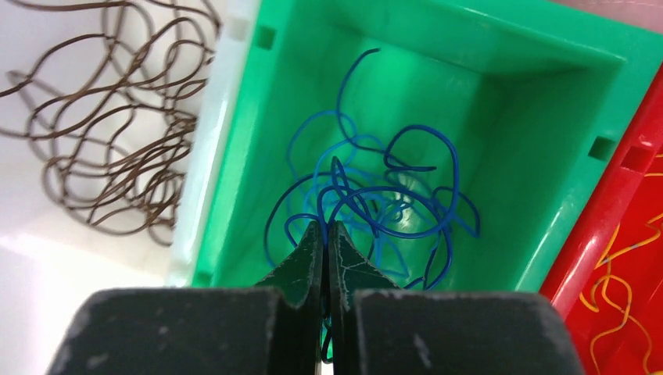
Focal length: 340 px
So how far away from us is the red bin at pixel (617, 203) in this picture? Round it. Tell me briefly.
Along the camera's viewing axis, the red bin at pixel (617, 203) is 0.11 meters out.
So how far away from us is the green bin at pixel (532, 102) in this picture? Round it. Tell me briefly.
Along the camera's viewing axis, the green bin at pixel (532, 102) is 0.14 meters out.
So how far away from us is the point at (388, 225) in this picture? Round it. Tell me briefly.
Along the camera's viewing axis, the point at (388, 225) is 0.19 meters out.
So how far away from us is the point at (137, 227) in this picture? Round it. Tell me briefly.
Along the camera's viewing axis, the point at (137, 227) is 0.20 meters out.
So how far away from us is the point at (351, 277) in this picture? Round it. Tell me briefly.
Along the camera's viewing axis, the point at (351, 277) is 0.08 meters out.
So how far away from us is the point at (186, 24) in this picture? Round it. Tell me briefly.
Along the camera's viewing axis, the point at (186, 24) is 0.17 meters out.
